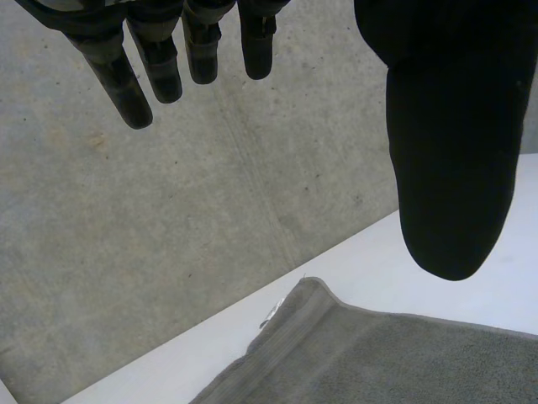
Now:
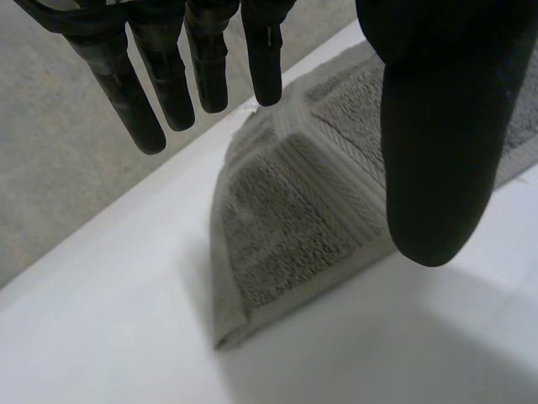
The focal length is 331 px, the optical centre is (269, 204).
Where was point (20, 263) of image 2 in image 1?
[73, 387]
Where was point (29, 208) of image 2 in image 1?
[94, 343]
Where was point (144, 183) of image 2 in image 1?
[186, 338]
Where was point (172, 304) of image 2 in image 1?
out of view
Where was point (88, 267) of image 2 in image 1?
out of view
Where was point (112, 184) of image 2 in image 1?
[161, 332]
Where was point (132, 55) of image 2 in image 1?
[202, 237]
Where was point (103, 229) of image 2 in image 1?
[149, 387]
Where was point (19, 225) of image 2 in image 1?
[83, 356]
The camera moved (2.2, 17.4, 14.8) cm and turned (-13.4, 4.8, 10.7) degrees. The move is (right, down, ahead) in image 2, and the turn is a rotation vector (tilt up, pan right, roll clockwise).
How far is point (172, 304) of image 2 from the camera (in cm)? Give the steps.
Same point in image 1: out of view, so can't triangulate
Depth by eye ≈ 19.7 cm
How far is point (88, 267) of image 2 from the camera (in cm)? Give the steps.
Same point in image 1: out of view, so can't triangulate
Depth by eye ≈ 34.1 cm
